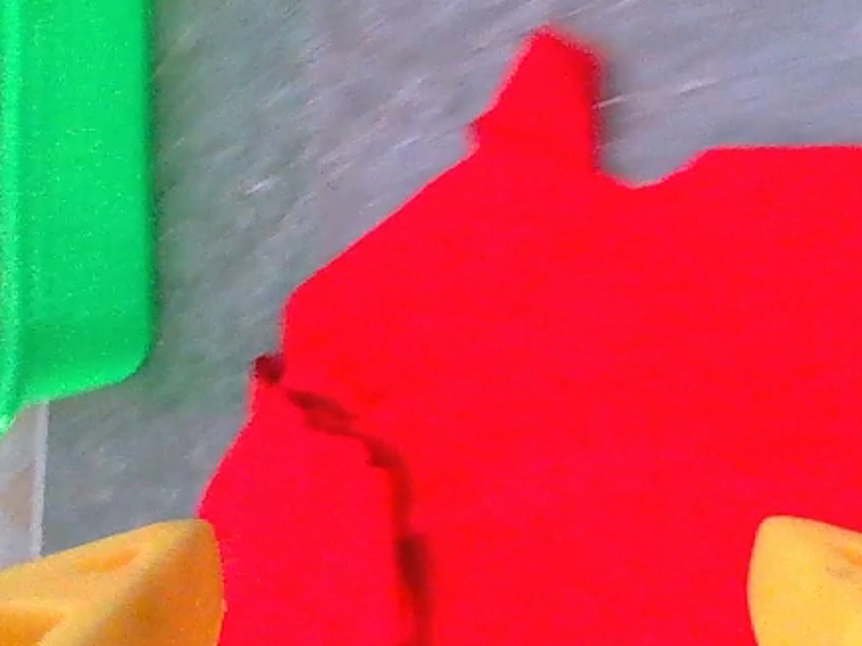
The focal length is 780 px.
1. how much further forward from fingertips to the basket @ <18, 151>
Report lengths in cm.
About 33.8 centimeters
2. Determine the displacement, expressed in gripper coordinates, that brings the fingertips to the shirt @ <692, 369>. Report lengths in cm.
6.9 centimeters right, 7.0 centimeters down and 14.5 centimeters forward
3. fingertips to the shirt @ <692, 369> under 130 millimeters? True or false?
False
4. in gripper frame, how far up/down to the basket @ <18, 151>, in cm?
5.7 centimeters down
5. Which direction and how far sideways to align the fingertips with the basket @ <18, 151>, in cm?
25.5 centimeters left
